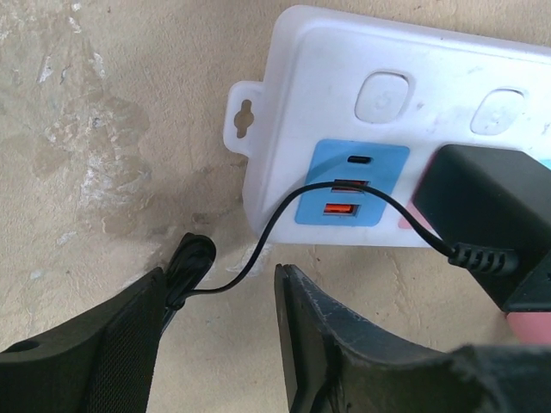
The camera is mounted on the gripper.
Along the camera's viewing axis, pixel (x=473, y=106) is 12 cm out.
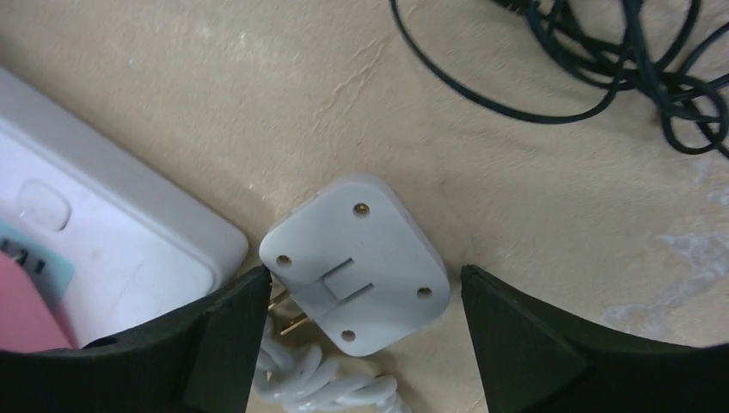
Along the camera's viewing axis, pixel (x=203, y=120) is 14 cm out.
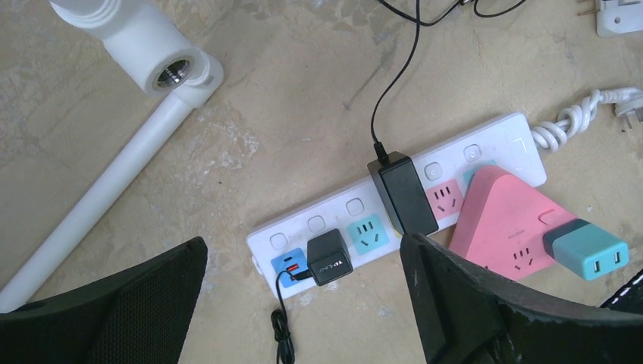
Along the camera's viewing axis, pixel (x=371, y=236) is 33 cm out.
